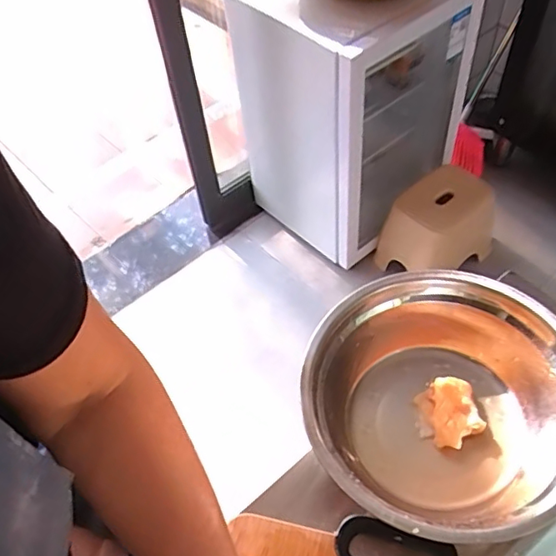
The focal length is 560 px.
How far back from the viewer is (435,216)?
4.057ft

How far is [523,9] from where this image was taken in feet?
3.552

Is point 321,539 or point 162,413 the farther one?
point 321,539

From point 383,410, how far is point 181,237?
1.131 m

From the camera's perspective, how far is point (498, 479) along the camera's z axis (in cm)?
46.0

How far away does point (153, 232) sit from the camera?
159.6cm

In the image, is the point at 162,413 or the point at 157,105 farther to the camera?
the point at 157,105

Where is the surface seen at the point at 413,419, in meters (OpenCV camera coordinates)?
(0.128, 0.135, 0.507)

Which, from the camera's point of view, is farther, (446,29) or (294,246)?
(294,246)

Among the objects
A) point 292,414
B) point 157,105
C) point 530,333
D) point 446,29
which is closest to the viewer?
point 530,333

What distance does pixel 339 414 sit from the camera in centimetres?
50.9

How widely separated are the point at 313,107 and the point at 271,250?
1.450 ft

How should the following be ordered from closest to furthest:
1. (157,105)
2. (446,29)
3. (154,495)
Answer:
(154,495), (446,29), (157,105)

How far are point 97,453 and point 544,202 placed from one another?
131.7 centimetres

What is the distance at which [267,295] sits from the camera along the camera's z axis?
4.784 ft

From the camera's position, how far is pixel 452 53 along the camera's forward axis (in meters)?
1.045

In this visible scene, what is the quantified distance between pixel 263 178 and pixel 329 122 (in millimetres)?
357

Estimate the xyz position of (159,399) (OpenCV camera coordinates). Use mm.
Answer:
(-79, 82, 367)

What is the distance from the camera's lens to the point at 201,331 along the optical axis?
150.5cm

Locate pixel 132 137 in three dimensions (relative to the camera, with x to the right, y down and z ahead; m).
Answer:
(-0.435, -0.408, 1.770)

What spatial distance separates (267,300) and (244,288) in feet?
0.226

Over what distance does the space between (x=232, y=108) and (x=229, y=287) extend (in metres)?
0.529

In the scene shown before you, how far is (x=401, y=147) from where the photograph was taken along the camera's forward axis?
4.507 ft
